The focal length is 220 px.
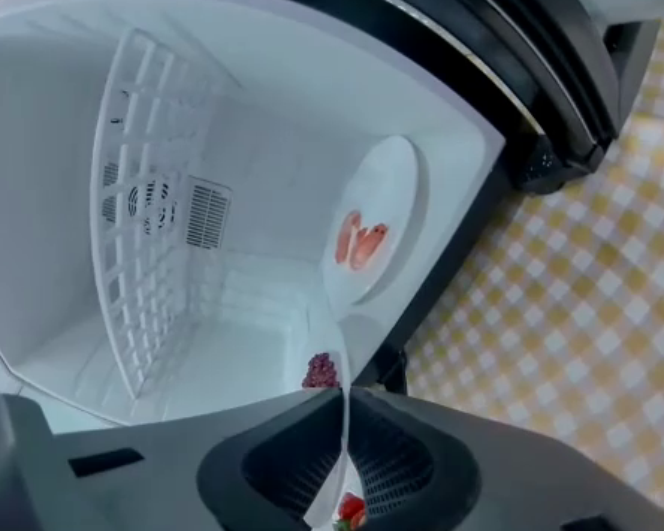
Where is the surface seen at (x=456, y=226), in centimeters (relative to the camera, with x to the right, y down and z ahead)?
(7.2, -2.3, 12.0)

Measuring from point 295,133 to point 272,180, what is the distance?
0.213ft

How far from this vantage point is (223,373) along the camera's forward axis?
29.9 cm

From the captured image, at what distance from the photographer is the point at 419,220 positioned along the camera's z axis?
0.436ft

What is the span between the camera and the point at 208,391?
264 mm

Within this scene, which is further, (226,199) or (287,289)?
(287,289)

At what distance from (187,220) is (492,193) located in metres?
0.353

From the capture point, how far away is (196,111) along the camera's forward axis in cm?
20.4

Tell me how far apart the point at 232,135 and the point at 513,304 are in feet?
1.092

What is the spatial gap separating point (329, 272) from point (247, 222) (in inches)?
6.11

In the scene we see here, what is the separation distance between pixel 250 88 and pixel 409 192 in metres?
0.202

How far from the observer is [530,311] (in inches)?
4.13

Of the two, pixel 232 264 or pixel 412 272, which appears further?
pixel 232 264

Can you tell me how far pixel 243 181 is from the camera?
283mm

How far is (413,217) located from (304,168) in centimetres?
19.5

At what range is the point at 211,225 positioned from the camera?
0.305m

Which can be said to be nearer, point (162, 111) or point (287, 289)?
point (162, 111)

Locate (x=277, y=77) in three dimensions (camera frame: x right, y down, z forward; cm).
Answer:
(-4.3, -14.4, 14.5)

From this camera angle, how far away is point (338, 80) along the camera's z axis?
0.121 m

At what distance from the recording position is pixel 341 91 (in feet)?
0.454

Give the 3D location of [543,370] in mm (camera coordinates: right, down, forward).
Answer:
(115, 56, 87)

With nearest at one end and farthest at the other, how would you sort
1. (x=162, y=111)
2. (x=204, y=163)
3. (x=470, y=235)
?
(x=470, y=235) → (x=162, y=111) → (x=204, y=163)

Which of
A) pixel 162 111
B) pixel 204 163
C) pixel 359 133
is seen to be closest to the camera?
pixel 162 111
